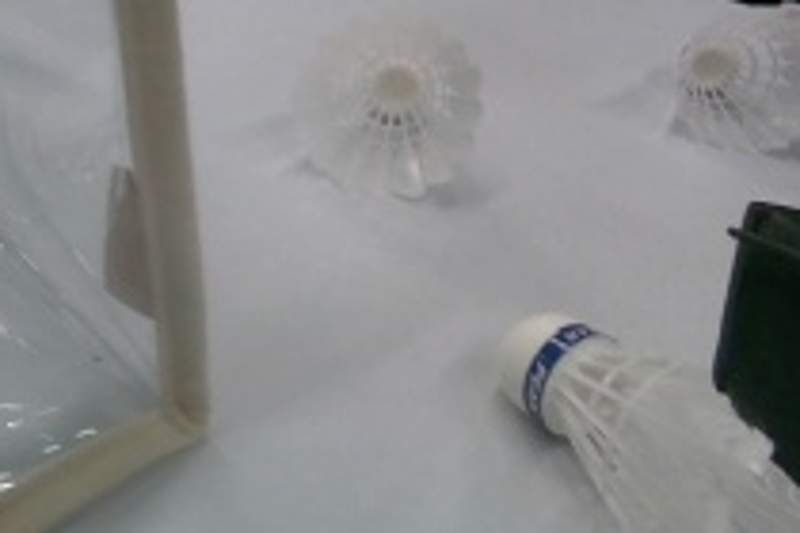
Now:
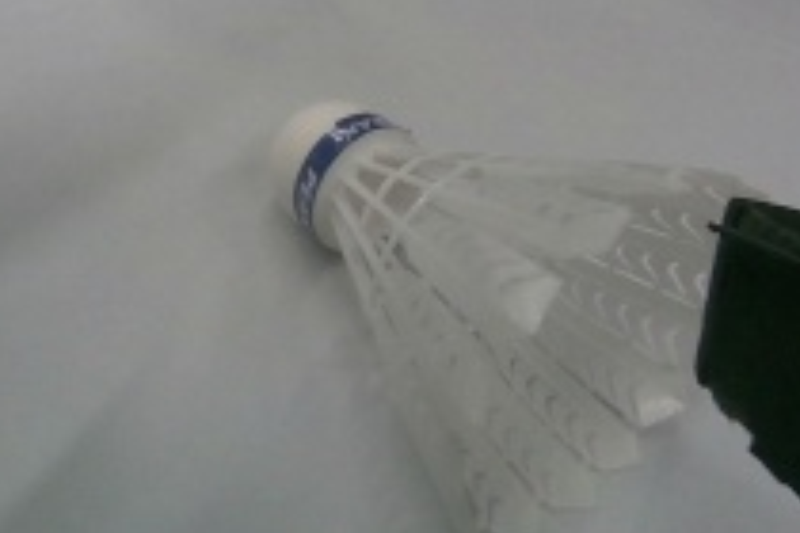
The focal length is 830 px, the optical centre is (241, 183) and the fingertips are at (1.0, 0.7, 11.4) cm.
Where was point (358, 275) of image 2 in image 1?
[586, 453]
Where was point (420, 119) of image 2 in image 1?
[618, 333]
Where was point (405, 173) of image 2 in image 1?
[625, 368]
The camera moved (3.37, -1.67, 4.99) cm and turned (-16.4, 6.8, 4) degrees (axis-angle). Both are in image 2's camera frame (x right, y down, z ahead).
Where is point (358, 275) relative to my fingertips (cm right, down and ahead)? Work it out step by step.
In image 1: (586, 453)
Lens distortion: small
Corrected for the turn = (586, 453) rotated by (16.4, -6.8, -4) degrees = (471, 182)
Shift in x = 471 − 358 = 113 px
Pixels from centre = 471 − 241 = 230 px
Depth = (focal length × move right − pixels from centre × move ahead) ÷ shift = (830 × 3.37 − 230 × 4.99) ÷ 113 = (2797.1 − 1147.7) ÷ 113 = 1649.4 ÷ 113 = 14.6 cm
Right of the camera = (x − centre x) × depth ÷ focal length = (358 − 241) × 14.6 ÷ 830 = 2.1 cm
Down from the camera = (y − centre y) × depth ÷ focal length = (275 − 183) × 14.6 ÷ 830 = 1.6 cm
Offset = (right, down, depth) − fingertips = (2.1, 1.6, 14.6) − (1.0, 0.7, 11.4) = (1.1, 0.9, 3.2) cm
Between the fingers? no
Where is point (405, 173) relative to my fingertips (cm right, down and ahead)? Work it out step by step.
In image 1: (625, 368)
Lens distortion: small
Corrected for the turn = (625, 368) rotated by (16.4, -6.8, -4) degrees = (508, 102)
Shift in x = 508 − 405 = 103 px
Pixels from centre = 508 − 241 = 267 px
Depth = (focal length × move right − pixels from centre × move ahead) ÷ shift = (830 × 3.37 − 267 × 4.99) ÷ 103 = (2797.1 − 1332.33) ÷ 103 = 1464.77 ÷ 103 = 14.2 cm
Right of the camera = (x − centre x) × depth ÷ focal length = (405 − 241) × 14.2 ÷ 830 = 2.8 cm
Down from the camera = (y − centre y) × depth ÷ focal length = (173 − 183) × 14.2 ÷ 830 = -0.2 cm
Offset = (right, down, depth) − fingertips = (2.8, -0.2, 14.2) − (1.0, 0.7, 11.4) = (1.8, -0.9, 2.8) cm
Between the fingers? no
